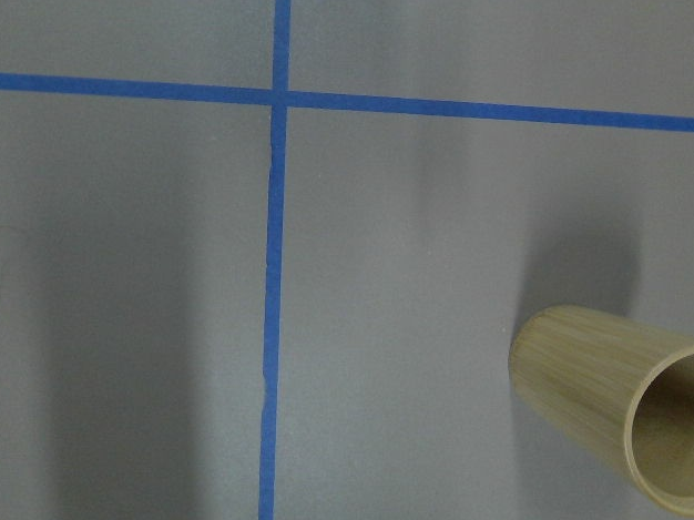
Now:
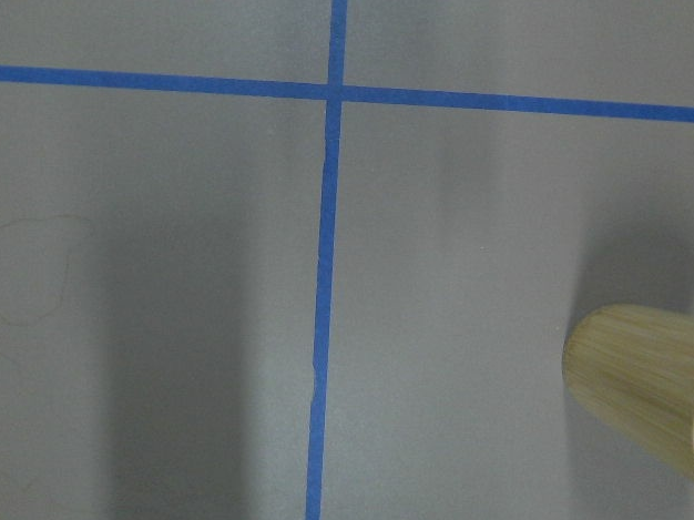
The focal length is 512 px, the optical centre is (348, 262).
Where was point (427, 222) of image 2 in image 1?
[375, 228]
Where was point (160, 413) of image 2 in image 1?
[105, 427]
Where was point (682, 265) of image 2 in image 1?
[621, 266]
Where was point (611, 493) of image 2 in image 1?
[556, 488]
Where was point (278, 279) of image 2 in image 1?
[226, 289]
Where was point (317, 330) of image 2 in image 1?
[266, 339]
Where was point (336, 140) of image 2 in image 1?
[282, 146]
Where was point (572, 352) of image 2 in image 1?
[517, 353]
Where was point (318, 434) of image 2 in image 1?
[270, 442]
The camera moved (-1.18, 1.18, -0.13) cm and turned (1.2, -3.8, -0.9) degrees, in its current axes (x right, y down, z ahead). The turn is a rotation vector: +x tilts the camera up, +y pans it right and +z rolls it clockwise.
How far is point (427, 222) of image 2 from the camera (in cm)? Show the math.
In image 1: (375, 228)
Lens distortion: small
With the camera's turn undone = (375, 228) rotated by (-1.2, 3.8, 0.9) degrees = (410, 239)
Disparity in x = 410 - 427 = -17 px
Pixels from centre = 410 - 348 = 62 px
Depth = (focal length × move right - pixels from centre × move ahead) / disparity = (512 × (-1.18) - 62 × (-0.13)) / (-17) = (-604.16 - (-8.06)) / (-17) = -596.1 / (-17) = 35.1 cm
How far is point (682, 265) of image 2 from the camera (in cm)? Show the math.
In image 1: (621, 266)
Lens distortion: small
With the camera's turn undone = (621, 266) rotated by (-1.2, 3.8, 0.9) degrees = (666, 282)
Disparity in y = 282 - 265 = 17 px
Pixels from centre = 282 - 262 = 20 px
Depth = (focal length × move down - pixels from centre × move ahead) / disparity = (512 × 1.18 - 20 × (-0.13)) / 17 = (604.16 - (-2.6)) / 17 = 606.76 / 17 = 35.7 cm
